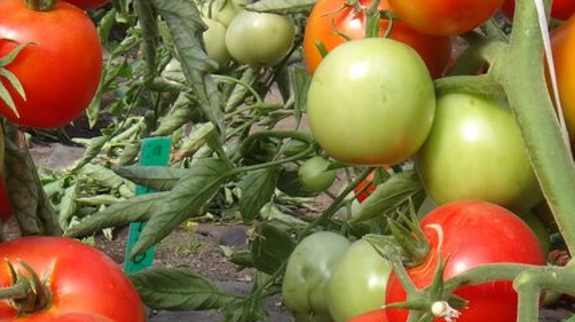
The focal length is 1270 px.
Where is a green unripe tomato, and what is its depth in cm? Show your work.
Pixel: (372, 103)
Edges: (332, 156), (409, 48)
Span in pixels = √((409 - 332)² + (156 - 48)²) = 133 px
True span ≈ 6.2 cm
Depth = focal length · true span / span in pixels = 1270 · 6.2 / 133 = 59.2 cm
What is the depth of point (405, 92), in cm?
57.7
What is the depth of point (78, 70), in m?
0.556
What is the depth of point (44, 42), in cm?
54.8
